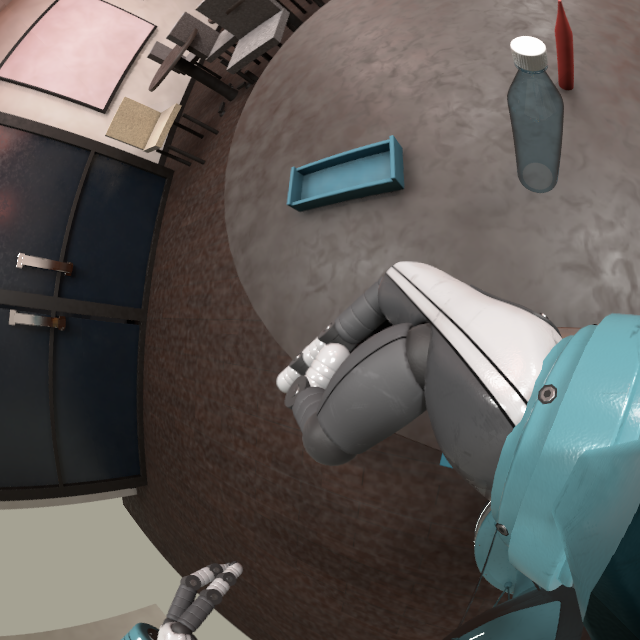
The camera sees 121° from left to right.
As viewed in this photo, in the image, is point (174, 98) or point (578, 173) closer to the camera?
point (578, 173)

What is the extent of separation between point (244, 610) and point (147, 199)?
3.911m

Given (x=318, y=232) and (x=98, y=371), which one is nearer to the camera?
(x=318, y=232)

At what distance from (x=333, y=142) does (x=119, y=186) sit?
2941 millimetres

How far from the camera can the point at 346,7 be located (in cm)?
50.2

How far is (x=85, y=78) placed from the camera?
6.324 ft

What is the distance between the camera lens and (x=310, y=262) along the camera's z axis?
0.471 m

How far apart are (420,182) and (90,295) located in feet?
9.557

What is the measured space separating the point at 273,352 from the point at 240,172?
107.8 cm

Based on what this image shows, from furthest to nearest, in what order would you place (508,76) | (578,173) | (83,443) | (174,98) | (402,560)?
(174,98), (83,443), (402,560), (508,76), (578,173)

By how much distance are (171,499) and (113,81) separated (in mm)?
4670

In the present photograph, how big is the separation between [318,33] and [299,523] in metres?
2.016

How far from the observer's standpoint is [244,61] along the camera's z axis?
4.403 ft

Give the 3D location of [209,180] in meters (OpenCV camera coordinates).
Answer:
(-0.929, -1.173, 2.245)

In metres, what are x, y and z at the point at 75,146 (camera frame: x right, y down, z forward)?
(-2.330, -1.653, 1.874)

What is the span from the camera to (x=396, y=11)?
16.11 inches

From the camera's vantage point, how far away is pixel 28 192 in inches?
62.88

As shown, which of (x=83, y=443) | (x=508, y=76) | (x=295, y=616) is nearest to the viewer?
(x=508, y=76)

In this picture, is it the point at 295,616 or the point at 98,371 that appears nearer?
the point at 295,616

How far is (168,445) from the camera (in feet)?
7.360

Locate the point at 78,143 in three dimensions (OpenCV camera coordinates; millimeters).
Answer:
(-2293, -1676, 1873)

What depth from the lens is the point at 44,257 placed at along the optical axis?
71.78 inches

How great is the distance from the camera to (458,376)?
63mm
